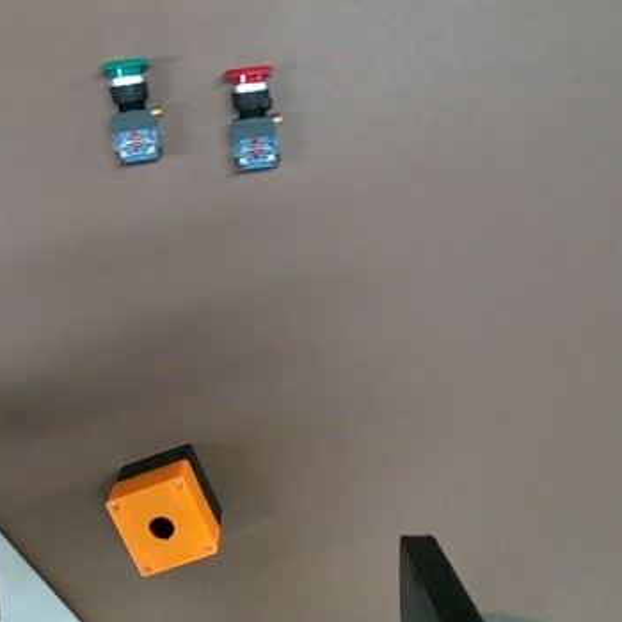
Input: How far off are the gripper fingertips from the orange box at pixel (162,505)? Give it in mm. A rough figure will do. Format: JSON
Output: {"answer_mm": 437}
